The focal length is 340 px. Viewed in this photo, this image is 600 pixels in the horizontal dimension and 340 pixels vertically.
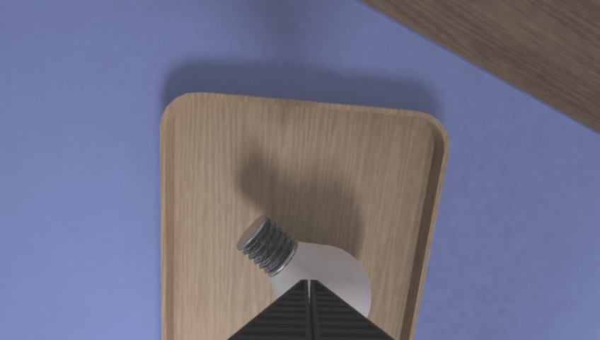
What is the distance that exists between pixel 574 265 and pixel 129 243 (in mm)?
311

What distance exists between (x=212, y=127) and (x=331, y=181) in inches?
3.25

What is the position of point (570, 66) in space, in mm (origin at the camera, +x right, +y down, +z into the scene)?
(888, -340, 1119)

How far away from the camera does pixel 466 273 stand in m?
0.242

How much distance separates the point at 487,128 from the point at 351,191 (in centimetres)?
9.6

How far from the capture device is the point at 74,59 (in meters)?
0.204

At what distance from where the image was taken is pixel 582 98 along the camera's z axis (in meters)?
1.144

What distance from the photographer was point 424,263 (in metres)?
0.219

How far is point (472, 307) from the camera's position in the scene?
24.8cm

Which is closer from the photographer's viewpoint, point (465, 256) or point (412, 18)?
point (465, 256)

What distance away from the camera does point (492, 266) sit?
0.241 metres

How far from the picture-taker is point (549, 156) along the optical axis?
223mm

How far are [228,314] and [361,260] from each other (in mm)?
102

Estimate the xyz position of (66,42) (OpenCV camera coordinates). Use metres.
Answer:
(-0.138, -0.075, 0.201)

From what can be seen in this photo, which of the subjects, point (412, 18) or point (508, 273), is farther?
point (412, 18)

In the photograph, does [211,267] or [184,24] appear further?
[211,267]

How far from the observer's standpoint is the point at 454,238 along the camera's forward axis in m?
0.235
